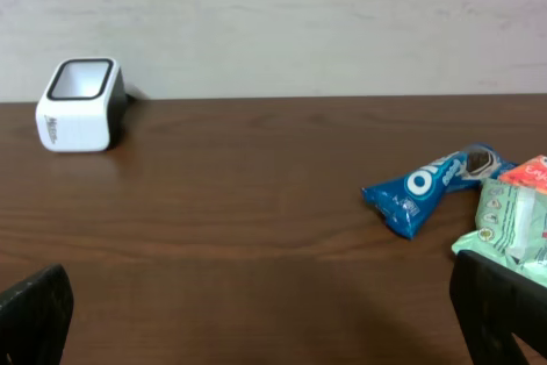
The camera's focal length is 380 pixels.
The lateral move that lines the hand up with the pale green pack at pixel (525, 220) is 220 mm to the right.
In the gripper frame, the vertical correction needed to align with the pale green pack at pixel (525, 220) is 103 mm down.
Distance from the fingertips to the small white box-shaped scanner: 423 mm.
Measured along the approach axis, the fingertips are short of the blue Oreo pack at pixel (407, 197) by 224 mm.
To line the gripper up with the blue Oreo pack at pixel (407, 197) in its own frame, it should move 139 mm to the right and 106 mm down.
